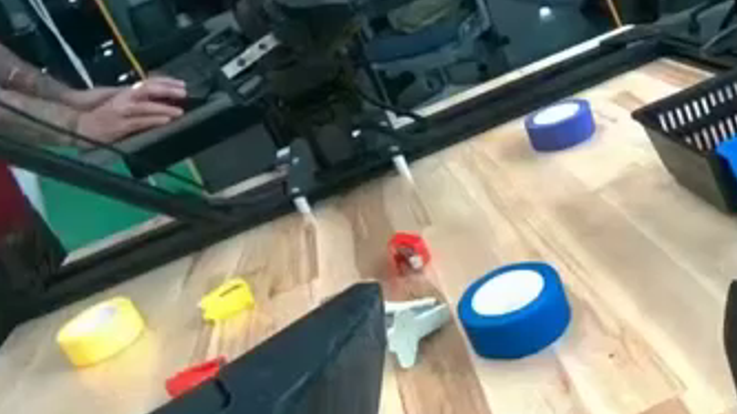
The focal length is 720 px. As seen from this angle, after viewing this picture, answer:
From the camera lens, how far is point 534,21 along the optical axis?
3473mm

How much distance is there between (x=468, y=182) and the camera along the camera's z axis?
25.46 inches

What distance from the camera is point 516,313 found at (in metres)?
0.383

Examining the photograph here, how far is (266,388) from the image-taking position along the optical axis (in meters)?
0.075

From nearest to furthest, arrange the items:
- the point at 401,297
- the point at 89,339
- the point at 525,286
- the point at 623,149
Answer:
the point at 525,286 < the point at 401,297 < the point at 623,149 < the point at 89,339

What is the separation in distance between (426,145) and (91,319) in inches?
13.67

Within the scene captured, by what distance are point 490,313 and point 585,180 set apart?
207 mm

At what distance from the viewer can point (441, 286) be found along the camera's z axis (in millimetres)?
497

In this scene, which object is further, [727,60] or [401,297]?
[727,60]

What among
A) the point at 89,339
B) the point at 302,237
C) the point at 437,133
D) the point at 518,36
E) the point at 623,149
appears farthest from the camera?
the point at 518,36

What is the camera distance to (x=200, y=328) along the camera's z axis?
0.599 m

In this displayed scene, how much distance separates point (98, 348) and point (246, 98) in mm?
237

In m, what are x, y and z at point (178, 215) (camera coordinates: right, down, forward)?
(-0.184, 0.008, 0.761)

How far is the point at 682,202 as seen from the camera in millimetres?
459

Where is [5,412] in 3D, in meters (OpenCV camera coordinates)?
(-0.271, 0.157, 0.605)

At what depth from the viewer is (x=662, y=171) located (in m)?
0.508

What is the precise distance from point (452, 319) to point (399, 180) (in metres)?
0.287

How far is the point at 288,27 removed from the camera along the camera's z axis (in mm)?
547

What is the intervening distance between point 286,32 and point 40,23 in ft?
9.315

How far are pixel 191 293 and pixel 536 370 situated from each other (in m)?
0.385

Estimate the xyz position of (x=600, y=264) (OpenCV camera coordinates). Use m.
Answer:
(0.148, 0.037, 0.437)

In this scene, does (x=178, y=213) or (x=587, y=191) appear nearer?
(x=587, y=191)

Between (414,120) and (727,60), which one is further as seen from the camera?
(414,120)
